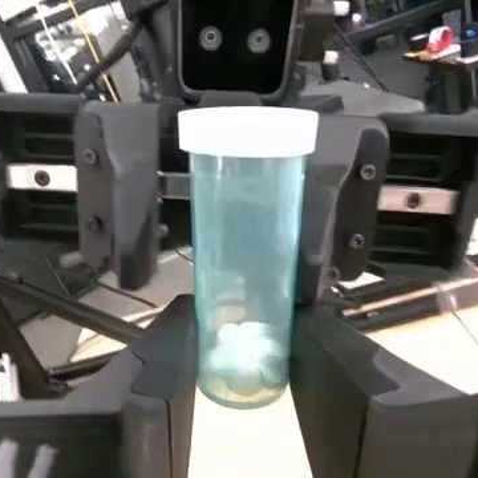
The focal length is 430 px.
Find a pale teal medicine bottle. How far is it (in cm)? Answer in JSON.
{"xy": [250, 144], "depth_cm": 8.0}
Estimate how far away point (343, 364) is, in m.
0.069
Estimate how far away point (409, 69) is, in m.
3.180
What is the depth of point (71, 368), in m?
0.628
